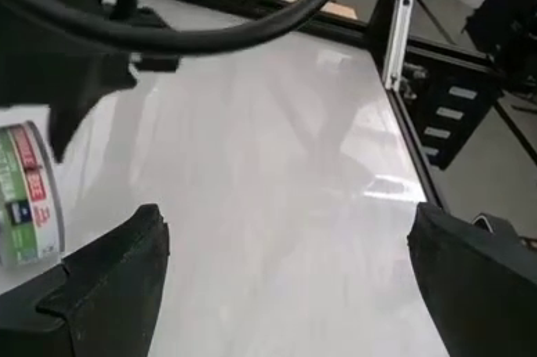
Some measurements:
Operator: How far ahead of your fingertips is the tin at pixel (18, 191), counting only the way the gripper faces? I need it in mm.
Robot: About 116 mm
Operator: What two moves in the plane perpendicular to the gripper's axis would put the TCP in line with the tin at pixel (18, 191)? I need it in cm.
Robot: 13.0 cm to the left and 4.5 cm down
